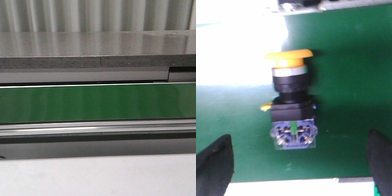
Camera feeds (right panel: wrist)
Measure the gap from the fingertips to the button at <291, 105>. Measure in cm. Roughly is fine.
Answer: approximately 5 centimeters
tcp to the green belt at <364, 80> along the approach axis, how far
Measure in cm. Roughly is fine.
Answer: approximately 8 centimeters
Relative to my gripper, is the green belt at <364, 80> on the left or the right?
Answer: right
